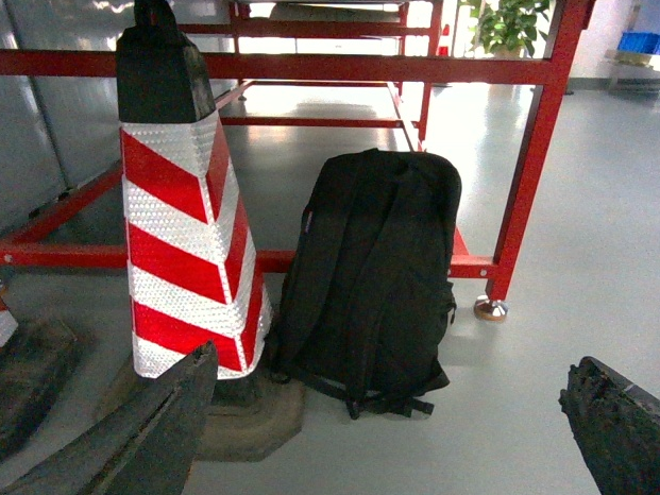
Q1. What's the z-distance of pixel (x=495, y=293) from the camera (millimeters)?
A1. 985

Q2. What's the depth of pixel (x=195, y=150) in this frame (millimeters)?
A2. 562

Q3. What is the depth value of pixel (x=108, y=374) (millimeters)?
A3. 844

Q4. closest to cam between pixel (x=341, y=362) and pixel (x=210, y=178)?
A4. pixel (x=210, y=178)

